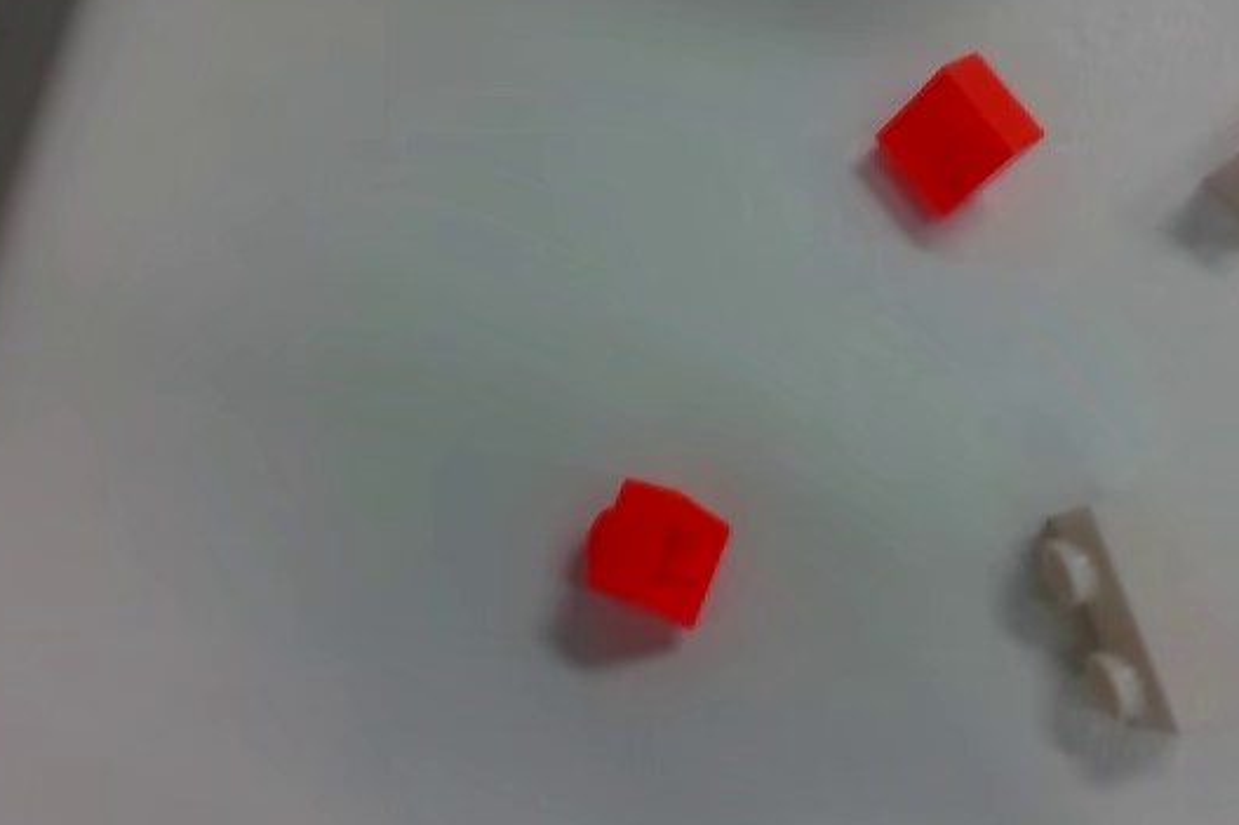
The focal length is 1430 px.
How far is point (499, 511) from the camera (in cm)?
19.8
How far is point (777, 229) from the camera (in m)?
0.206
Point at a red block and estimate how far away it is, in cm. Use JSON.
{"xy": [965, 125], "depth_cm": 19.5}
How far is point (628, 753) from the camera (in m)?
0.193
